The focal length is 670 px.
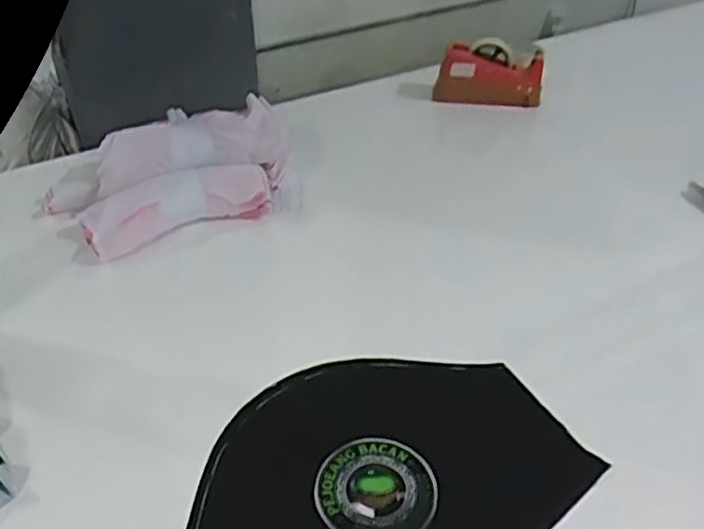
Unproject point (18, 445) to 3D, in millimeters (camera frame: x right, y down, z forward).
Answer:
(-344, 187, 696)

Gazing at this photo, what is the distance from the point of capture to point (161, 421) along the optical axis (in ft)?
2.396

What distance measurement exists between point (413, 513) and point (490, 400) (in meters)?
0.168

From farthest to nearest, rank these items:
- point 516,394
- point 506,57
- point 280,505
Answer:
1. point 506,57
2. point 516,394
3. point 280,505

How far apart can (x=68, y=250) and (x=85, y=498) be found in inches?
16.86

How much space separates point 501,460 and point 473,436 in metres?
0.038

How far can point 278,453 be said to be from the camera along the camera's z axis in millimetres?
688

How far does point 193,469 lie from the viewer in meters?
0.678

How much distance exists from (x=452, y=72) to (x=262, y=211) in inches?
22.15

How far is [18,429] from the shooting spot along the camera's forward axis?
71.3cm

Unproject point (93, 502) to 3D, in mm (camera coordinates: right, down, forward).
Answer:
(-247, 228, 646)

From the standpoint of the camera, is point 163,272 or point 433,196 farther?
point 433,196

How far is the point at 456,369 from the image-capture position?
0.778 m

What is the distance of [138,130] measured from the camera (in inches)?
40.73

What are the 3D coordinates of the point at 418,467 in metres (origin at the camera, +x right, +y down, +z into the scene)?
(0.067, 0.203, 0.676)

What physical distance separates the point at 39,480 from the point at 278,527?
0.244 metres

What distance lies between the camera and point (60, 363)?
0.800 metres

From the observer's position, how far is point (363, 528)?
0.624m

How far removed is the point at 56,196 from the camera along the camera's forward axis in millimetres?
1025

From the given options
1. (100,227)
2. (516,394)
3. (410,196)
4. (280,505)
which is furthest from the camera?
(410,196)

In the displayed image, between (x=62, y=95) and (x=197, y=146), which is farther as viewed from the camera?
(x=62, y=95)

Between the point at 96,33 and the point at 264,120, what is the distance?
0.336 metres
